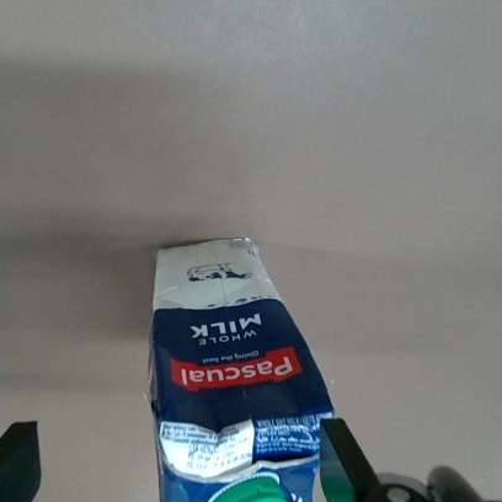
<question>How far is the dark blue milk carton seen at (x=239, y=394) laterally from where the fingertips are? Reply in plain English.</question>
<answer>That's 0.9 inches to the right.</answer>
